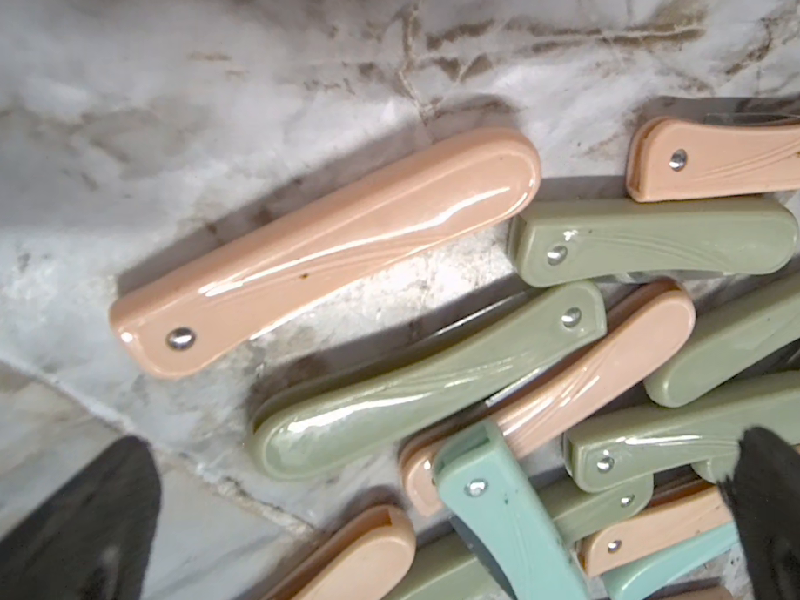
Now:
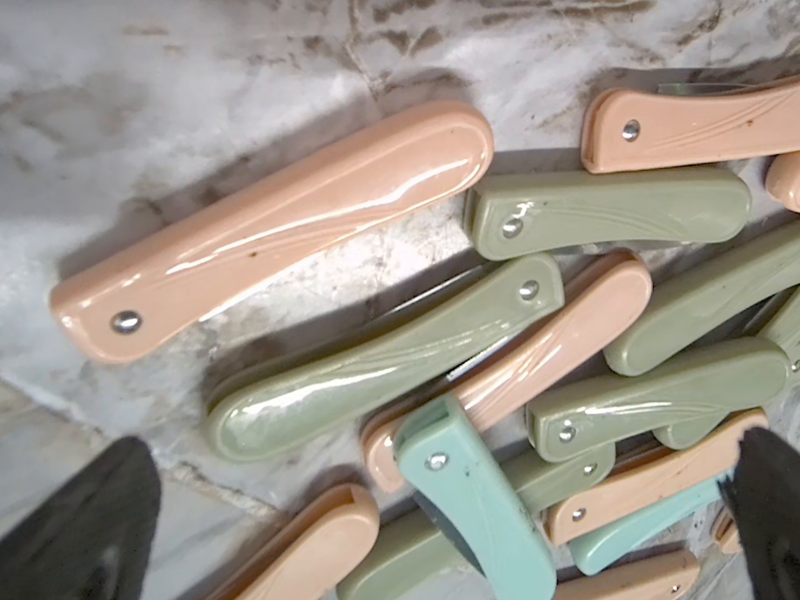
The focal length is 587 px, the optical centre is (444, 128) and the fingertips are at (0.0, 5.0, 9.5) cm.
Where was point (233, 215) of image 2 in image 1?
[286, 236]
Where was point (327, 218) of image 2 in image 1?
[376, 241]
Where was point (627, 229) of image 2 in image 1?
[671, 258]
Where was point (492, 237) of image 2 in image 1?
[536, 263]
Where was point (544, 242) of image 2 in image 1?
[588, 270]
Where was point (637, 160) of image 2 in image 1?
[684, 190]
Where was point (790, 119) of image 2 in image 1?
out of view
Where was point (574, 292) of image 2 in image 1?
[617, 320]
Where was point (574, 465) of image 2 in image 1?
[612, 496]
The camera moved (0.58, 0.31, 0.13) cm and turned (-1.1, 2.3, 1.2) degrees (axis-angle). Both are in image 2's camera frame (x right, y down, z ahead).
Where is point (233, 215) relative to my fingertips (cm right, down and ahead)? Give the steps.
Match in image 1: (286, 236)
Lens distortion: small
Without the rotation = (286, 236) rotated by (1.1, -2.3, -1.2) degrees = (263, 229)
Parallax in x = 263 - 233 = 30 px
Pixels from centre = 263 - 444 = -181 px
Depth = (focal length * move right - pixels from centre * move ahead) / parallax = (587 * 0.58 - (-181) * 0.13) / 30 = (340.46 - (-23.53)) / 30 = 363.99 / 30 = 12.1 cm
Right of the camera = (x - centre x) * depth / focal length = (233 - 444) * 12.1 / 587 = -4.3 cm
Down from the camera = (y - centre y) * depth / focal length = (215 - 128) * 12.1 / 587 = 1.8 cm
Offset = (right, down, depth) - fingertips = (-4.3, 1.8, 12.1) - (0.0, 5.0, 9.5) = (-4.3, -3.2, 2.6) cm
Between the fingers? no
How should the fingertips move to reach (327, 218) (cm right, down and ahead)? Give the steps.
Match in image 1: (376, 241)
Lens distortion: small
Without the rotation = (376, 241) rotated by (1.1, -2.3, -1.2) degrees = (355, 232)
Parallax in x = 355 - 327 = 28 px
Pixels from centre = 355 - 444 = -89 px
Depth = (focal length * move right - pixels from centre * move ahead) / parallax = (587 * 0.58 - (-89) * 0.13) / 28 = (340.46 - (-11.57)) / 28 = 352.03 / 28 = 12.6 cm
Right of the camera = (x - centre x) * depth / focal length = (327 - 444) * 12.6 / 587 = -2.5 cm
Down from the camera = (y - centre y) * depth / focal length = (218 - 128) * 12.6 / 587 = 1.9 cm
Offset = (right, down, depth) - fingertips = (-2.5, 1.9, 12.6) - (0.0, 5.0, 9.5) = (-2.5, -3.1, 3.1) cm
Between the fingers? no
